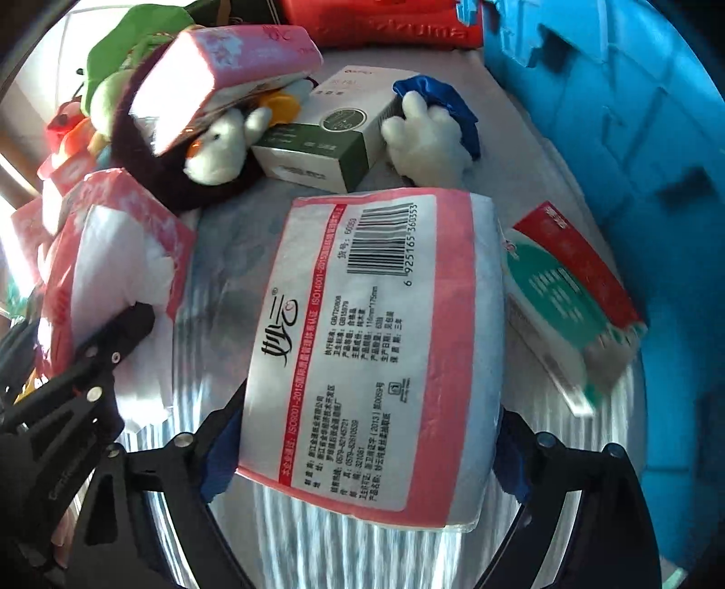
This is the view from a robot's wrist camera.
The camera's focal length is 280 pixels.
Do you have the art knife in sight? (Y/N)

N

distance from camera to the spot at (x=337, y=535), in cm? Roughly is fine.

It's roughly 11cm from the lens.

Find a white plush and give the pixel.

(x=425, y=141)

Point to a green-white box, then give the depth in cm.

(x=326, y=141), 15cm

Depth of the red-green box from the viewer, in cm? Roughly is fine.

Close to 11cm.

